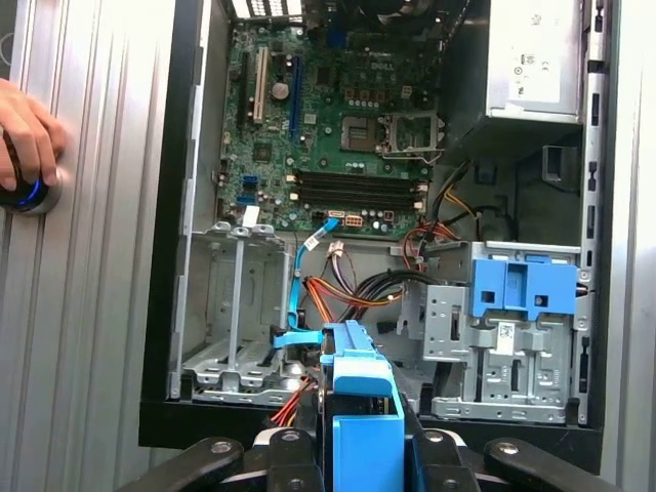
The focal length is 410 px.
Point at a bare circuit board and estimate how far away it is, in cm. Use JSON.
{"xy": [331, 128], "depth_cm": 47.1}
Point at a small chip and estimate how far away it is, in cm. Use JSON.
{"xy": [260, 149], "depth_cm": 46.8}
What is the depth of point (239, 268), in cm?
32.8
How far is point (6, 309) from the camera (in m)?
0.475
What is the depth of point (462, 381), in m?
0.324
